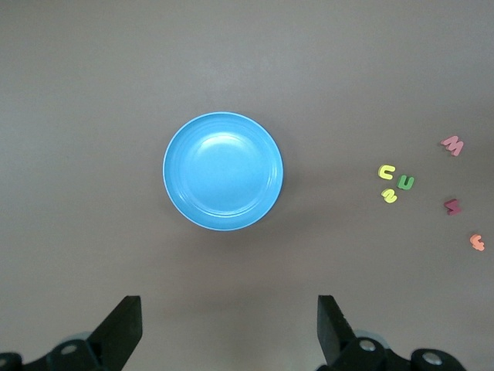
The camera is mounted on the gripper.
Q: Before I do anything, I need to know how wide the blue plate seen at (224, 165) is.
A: ~19.6 centimeters.
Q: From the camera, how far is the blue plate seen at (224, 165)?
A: ~51.0 centimeters.
